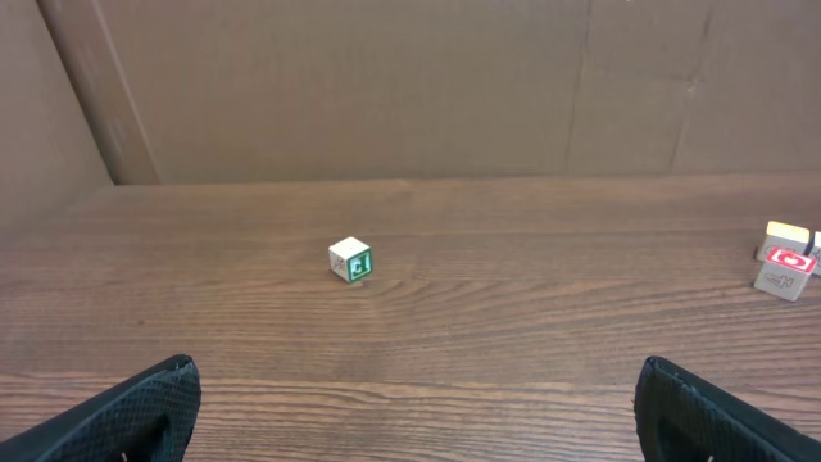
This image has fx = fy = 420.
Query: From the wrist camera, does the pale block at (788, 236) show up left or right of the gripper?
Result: Right, I think.
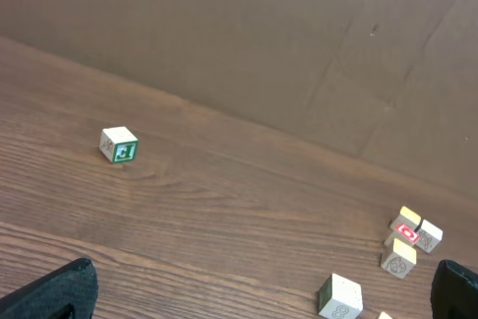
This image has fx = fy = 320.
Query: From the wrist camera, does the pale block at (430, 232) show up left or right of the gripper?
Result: Right, I think.
